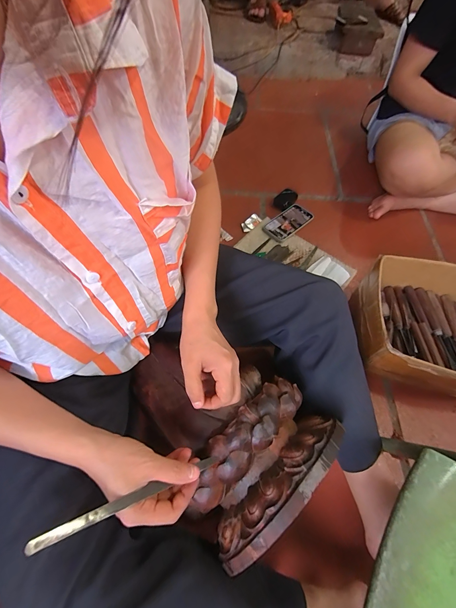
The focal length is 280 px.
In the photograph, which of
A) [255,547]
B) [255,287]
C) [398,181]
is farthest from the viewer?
[398,181]

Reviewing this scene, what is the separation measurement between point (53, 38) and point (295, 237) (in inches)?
28.96

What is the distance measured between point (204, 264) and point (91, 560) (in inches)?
13.28

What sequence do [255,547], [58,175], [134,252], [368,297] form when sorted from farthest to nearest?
[368,297] > [255,547] > [134,252] > [58,175]

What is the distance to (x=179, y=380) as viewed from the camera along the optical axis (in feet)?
1.36

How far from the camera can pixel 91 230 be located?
0.22m

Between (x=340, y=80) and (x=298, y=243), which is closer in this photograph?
(x=298, y=243)

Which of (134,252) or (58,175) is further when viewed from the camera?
(134,252)

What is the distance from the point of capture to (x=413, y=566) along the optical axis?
0.27 m

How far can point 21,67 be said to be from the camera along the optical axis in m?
0.14

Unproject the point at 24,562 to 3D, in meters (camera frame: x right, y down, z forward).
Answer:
(-0.187, 0.238, 0.259)

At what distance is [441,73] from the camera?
30.52 inches

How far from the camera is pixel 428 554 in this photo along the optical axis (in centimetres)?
27.7

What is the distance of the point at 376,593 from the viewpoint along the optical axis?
264 millimetres

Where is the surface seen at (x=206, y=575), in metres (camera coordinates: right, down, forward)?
(-0.026, 0.324, 0.334)

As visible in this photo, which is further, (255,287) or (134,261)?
(255,287)

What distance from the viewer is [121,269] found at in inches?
10.63

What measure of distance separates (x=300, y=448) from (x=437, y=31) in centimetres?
110.5

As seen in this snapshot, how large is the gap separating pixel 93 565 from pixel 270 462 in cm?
21.5

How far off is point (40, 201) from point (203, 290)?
21.2cm

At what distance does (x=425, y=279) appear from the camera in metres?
0.64

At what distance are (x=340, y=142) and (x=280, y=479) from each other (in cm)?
112.8

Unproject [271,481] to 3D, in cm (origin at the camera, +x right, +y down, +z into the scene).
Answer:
(5.3, 21.6, 34.0)
